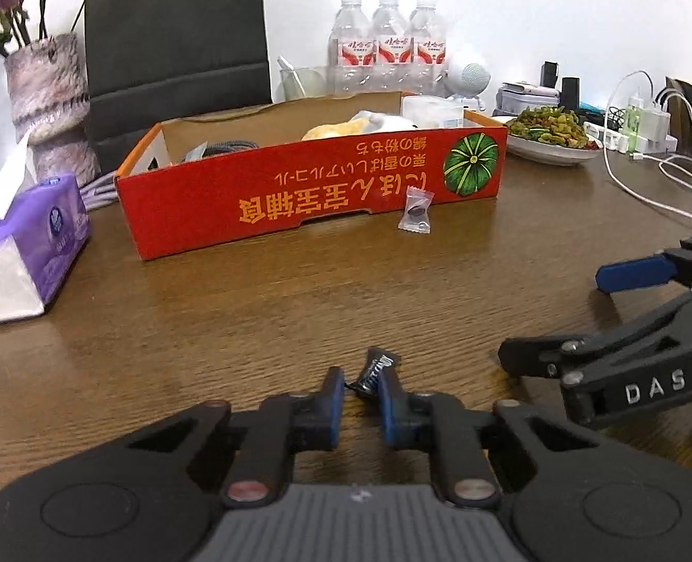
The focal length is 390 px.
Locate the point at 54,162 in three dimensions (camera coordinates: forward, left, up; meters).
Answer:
(0.429, 0.428, 0.172)

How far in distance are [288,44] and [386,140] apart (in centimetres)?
39.7

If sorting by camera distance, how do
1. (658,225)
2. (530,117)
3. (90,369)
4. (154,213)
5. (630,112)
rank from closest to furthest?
(90,369)
(154,213)
(658,225)
(530,117)
(630,112)

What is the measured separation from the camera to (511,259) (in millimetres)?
259

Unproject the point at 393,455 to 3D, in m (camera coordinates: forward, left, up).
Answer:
(0.146, -0.019, -0.071)

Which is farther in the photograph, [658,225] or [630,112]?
[630,112]

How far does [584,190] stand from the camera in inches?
14.71

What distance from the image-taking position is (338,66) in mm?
533

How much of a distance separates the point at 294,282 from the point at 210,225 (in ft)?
0.29

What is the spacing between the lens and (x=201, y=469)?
69mm

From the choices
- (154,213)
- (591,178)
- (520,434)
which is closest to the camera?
(520,434)

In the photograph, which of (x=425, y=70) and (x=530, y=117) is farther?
(x=425, y=70)

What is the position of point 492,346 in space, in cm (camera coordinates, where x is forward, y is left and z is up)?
(19.2, -7.7, -3.4)

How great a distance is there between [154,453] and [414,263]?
0.710ft

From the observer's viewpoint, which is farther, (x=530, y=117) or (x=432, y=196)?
(x=530, y=117)

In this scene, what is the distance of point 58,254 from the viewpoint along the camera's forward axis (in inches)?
10.00

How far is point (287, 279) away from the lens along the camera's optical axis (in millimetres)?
250

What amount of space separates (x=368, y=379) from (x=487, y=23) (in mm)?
726

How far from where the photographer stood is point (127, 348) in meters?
0.20

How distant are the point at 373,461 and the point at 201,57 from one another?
0.50 m

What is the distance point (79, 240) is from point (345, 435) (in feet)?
0.99

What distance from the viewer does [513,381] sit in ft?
0.56

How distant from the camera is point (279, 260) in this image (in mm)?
270
